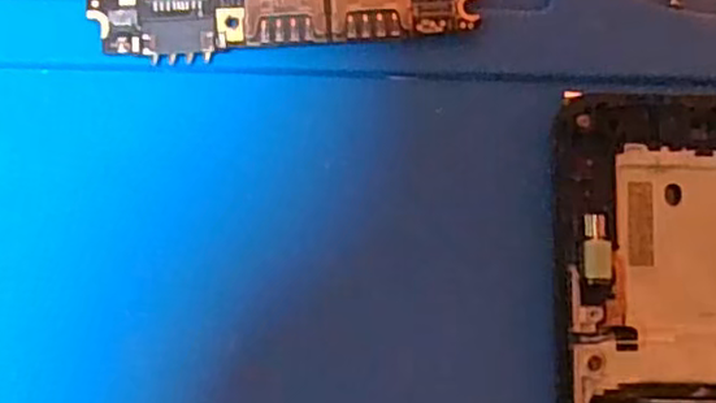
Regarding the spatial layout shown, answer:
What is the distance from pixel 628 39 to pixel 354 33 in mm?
49

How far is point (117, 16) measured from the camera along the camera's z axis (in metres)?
0.13

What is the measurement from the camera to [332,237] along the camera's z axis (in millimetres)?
143

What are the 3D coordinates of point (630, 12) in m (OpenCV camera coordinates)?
(0.049, -0.034, 0.145)

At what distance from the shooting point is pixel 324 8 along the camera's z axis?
0.447ft

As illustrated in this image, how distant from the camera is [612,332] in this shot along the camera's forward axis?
134 mm

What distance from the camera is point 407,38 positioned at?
0.14m

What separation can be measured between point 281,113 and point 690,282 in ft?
0.25

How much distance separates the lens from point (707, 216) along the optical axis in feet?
0.46

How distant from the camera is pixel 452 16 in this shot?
139 mm

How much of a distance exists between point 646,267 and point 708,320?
1.3cm

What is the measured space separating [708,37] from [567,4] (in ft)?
0.09

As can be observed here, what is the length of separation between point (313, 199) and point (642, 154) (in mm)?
57

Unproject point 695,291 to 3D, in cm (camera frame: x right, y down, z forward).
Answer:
(5.6, 1.5, 14.0)

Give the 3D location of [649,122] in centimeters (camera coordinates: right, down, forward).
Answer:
(4.9, -1.4, 13.9)

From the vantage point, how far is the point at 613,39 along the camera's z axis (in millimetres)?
144

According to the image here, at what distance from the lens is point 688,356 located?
0.454ft
